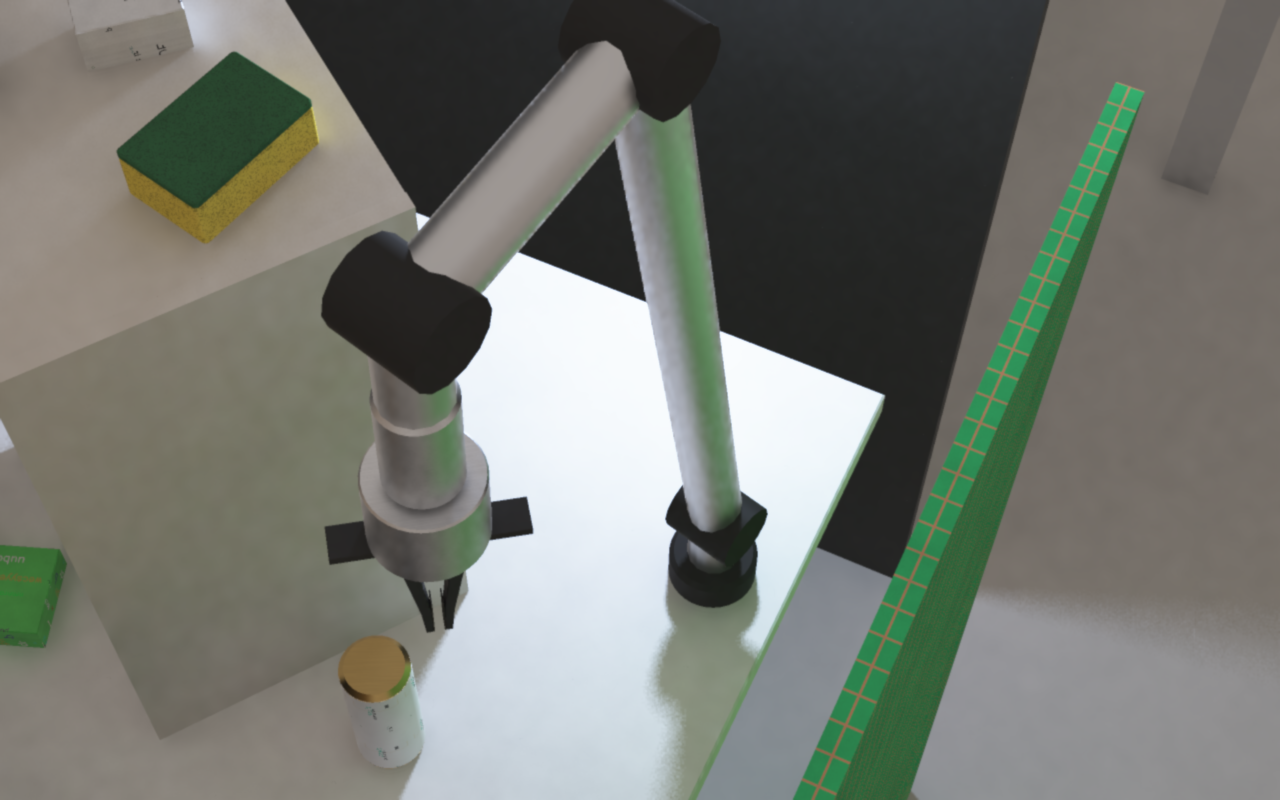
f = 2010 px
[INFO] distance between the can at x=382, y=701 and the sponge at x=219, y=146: 0.46 meters
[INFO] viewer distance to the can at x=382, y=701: 1.44 meters
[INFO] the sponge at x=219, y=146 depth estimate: 1.18 meters
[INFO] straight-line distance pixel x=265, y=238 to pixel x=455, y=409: 0.25 meters
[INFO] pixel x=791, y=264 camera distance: 2.12 meters
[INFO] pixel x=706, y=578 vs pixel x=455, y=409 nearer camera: Pixel x=455, y=409
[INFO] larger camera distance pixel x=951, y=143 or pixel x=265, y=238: Pixel x=951, y=143
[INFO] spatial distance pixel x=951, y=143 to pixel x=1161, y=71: 1.29 meters
